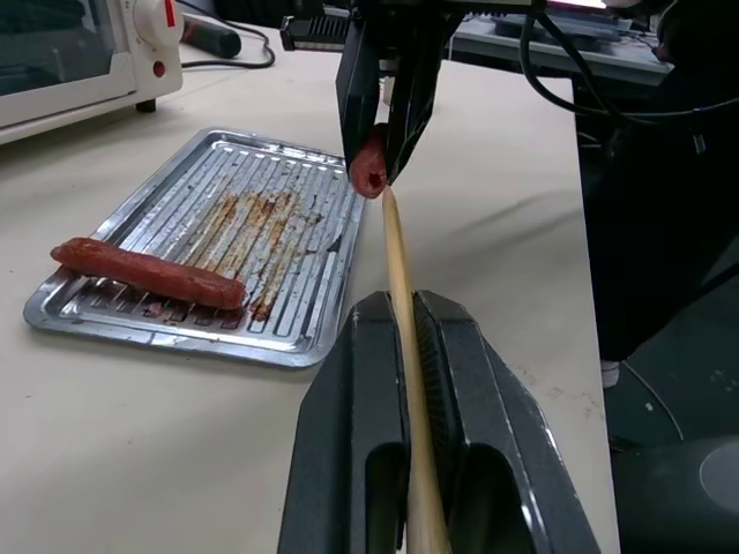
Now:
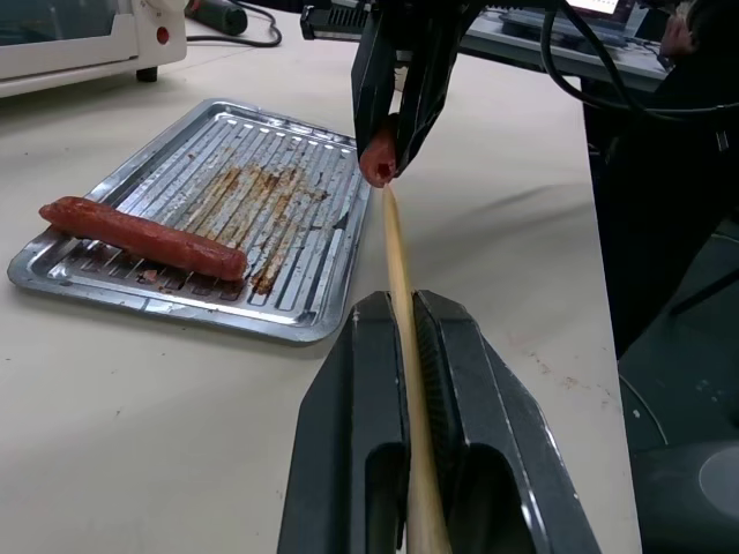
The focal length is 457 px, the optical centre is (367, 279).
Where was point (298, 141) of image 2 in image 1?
[292, 164]
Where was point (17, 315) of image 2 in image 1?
[34, 354]
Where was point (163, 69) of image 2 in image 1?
[161, 99]
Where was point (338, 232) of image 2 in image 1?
[332, 255]
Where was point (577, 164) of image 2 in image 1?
[568, 170]
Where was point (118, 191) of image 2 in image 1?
[122, 227]
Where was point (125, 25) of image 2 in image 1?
[122, 64]
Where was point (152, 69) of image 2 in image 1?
[151, 101]
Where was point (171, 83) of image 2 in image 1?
[170, 112]
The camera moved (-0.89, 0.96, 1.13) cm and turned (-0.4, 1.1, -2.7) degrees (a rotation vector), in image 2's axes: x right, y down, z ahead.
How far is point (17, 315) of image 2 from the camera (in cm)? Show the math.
Match in image 1: (34, 354)
Lens distortion: small
With the camera's turn undone = (34, 354) rotated by (0.4, -1.1, 2.7) degrees = (18, 336)
Parallax in y = 336 - 315 = 21 px
Pixels from centre = 336 - 279 = 57 px
Depth = (focal length · move down - pixels from centre · move ahead) / parallax = (457 · 0.96 - 57 · 1.13) / 21 = (438.72 - 64.41) / 21 = 374.31 / 21 = 17.8 cm
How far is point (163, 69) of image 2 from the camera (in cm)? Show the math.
Match in image 1: (161, 99)
Lens distortion: small
With the camera's turn undone = (161, 99) rotated by (0.4, -1.1, 2.7) degrees = (159, 84)
Parallax in y = 84 - 69 = 15 px
Pixels from centre = 84 - 279 = -195 px
Depth = (focal length · move down - pixels from centre · move ahead) / parallax = (457 · 0.96 - (-195) · 1.13) / 15 = (438.72 - (-220.35)) / 15 = 659.07 / 15 = 43.9 cm
